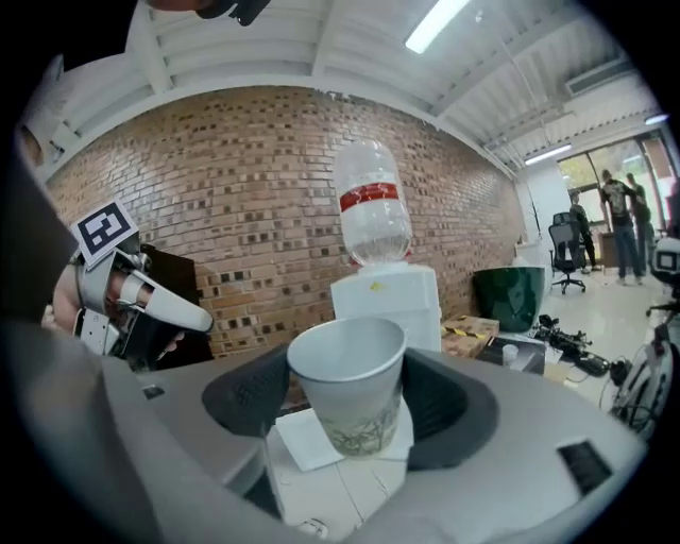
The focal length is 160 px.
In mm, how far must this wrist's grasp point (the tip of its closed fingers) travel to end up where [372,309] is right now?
340

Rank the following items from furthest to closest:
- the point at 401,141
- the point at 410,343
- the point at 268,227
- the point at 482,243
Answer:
the point at 482,243 → the point at 401,141 → the point at 268,227 → the point at 410,343

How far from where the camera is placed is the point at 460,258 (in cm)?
131.0

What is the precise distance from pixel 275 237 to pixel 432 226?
3.893 ft

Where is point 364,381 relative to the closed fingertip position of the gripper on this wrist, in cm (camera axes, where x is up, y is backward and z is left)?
(0.3, 4.4, -1.8)

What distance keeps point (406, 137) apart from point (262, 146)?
4.130 ft

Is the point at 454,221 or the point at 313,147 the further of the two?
the point at 454,221

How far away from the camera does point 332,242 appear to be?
2.964 ft

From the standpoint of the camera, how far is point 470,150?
1.69 m

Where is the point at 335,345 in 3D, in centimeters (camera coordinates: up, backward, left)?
(-5.4, -10.7, 0.4)

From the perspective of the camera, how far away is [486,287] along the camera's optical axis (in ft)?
3.94

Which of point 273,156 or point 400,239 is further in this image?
point 273,156

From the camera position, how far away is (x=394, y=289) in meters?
0.41

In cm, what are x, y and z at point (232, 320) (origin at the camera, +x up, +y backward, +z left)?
(-25.8, -70.5, 55.6)

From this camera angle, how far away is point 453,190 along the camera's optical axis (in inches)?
53.19

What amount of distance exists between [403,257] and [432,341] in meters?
0.27

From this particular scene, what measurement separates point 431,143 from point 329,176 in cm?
135.7

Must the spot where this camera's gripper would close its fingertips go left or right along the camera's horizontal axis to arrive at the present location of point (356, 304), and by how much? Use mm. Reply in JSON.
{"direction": "right", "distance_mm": 50}

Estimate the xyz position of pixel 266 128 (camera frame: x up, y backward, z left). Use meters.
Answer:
(0.926, -0.782, 0.489)

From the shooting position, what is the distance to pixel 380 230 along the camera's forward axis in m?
0.46

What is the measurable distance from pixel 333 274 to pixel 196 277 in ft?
2.41

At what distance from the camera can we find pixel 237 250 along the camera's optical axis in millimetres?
731

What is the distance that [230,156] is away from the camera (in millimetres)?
713

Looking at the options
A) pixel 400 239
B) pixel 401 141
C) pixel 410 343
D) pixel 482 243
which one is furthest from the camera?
pixel 482 243

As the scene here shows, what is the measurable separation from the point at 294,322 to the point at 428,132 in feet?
7.43

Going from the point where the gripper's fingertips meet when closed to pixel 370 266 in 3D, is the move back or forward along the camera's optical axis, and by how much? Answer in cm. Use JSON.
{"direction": "forward", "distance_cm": 41.6}
